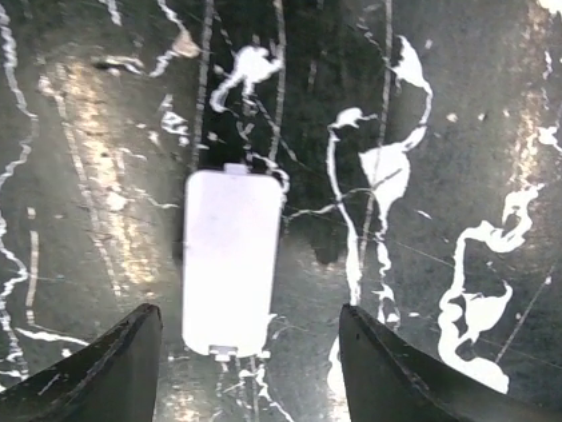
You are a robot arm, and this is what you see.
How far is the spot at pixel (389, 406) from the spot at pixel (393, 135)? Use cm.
8.0

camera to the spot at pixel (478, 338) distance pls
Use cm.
18.0

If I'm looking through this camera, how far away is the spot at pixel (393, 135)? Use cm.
15.0

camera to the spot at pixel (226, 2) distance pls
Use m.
0.135

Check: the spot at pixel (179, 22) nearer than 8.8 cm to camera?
No.

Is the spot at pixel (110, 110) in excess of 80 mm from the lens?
Yes.

